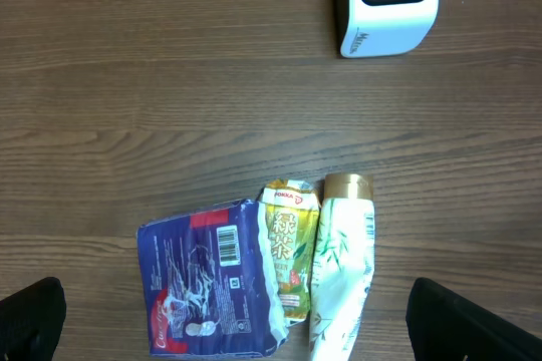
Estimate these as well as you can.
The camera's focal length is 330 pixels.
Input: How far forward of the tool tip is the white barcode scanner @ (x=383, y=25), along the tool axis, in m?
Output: 0.299
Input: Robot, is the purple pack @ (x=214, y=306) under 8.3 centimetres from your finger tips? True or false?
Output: false
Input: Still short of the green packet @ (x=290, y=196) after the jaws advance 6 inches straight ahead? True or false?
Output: true
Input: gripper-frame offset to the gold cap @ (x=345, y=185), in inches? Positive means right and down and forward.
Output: 4.5, 2.8, 8.4
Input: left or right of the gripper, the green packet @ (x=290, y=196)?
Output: right
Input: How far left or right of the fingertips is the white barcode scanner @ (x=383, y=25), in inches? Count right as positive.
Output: 6.2
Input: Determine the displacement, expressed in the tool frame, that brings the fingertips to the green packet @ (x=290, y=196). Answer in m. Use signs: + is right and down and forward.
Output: 0.061, 0.086, 0.218
